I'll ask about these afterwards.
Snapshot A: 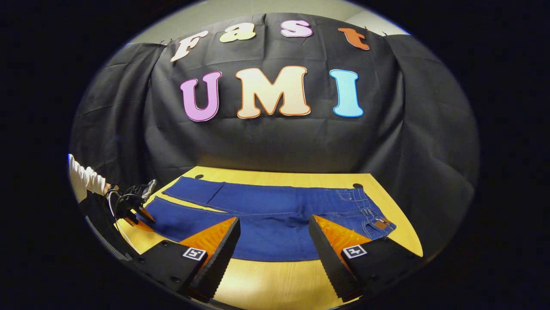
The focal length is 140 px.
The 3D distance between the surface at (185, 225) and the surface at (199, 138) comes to 21.2 inches.
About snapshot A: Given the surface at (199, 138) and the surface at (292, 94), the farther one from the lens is the surface at (199, 138).
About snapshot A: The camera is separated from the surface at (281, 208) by 18.0 inches.
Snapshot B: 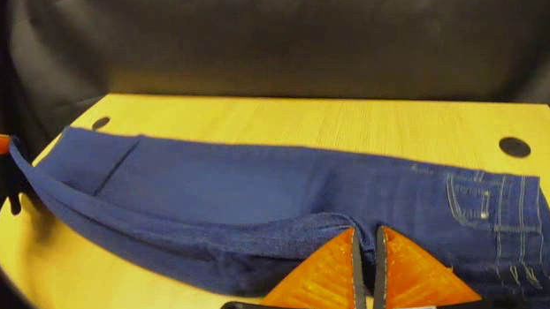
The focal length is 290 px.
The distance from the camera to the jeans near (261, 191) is 13.8 inches.
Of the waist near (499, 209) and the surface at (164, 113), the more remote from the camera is the surface at (164, 113).
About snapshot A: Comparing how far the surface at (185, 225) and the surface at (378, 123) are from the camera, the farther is the surface at (378, 123).
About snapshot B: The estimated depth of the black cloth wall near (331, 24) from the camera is 15.7 inches.
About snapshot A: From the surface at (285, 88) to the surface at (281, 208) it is 22.8 inches.
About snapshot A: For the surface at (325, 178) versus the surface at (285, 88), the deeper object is the surface at (325, 178).
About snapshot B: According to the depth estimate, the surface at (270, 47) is 18.3 inches from the camera.
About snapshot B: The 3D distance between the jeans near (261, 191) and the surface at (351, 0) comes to 13.4 inches.
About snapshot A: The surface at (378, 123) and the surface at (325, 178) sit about 18.0 inches from each other.
